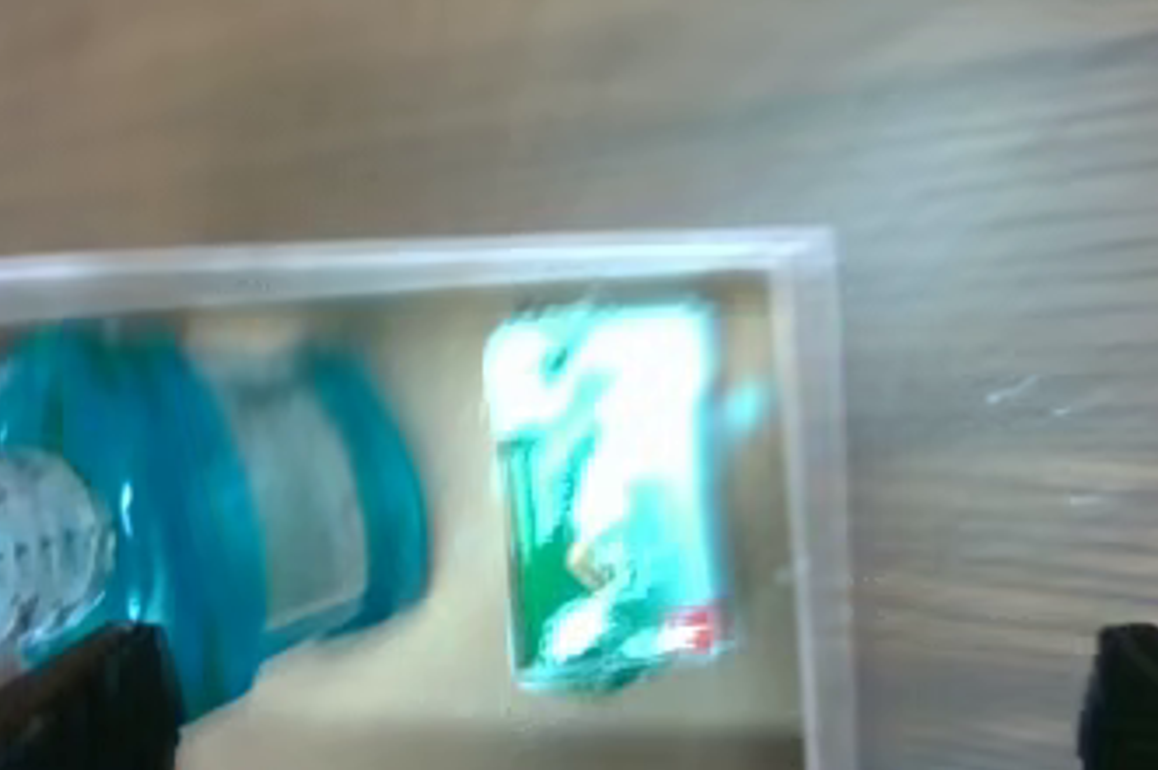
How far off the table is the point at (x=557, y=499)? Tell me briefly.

It's 3.3 centimetres up.

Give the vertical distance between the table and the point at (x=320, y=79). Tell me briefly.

It's 0.0 centimetres up.

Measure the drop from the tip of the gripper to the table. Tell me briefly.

The tips are 21.5 centimetres up.

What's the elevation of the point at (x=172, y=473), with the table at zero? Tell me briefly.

It's 12.8 centimetres up.

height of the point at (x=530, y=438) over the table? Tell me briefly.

Its height is 3.0 centimetres.

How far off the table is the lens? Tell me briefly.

It's 31.1 centimetres up.

